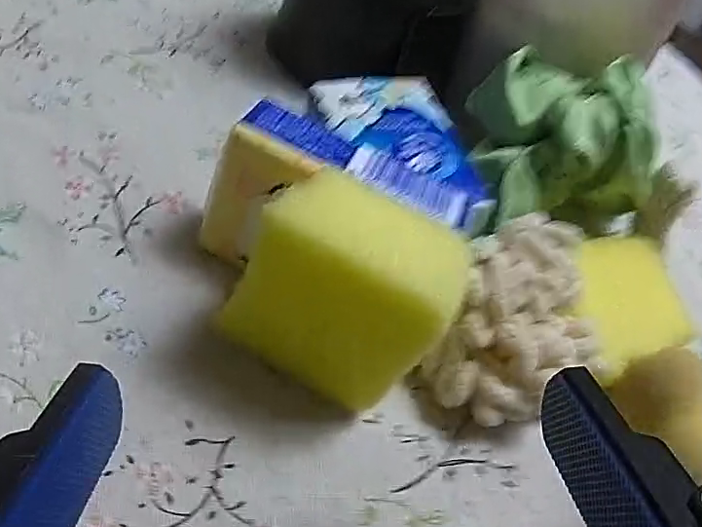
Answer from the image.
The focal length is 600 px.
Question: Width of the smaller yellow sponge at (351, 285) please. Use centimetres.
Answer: 5.1 cm

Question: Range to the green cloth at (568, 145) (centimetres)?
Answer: 22.8 cm

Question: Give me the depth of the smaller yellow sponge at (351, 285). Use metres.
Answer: 0.142 m

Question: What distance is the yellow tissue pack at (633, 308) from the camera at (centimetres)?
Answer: 21.2 cm

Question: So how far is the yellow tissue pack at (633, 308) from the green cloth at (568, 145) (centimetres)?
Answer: 7.0 cm

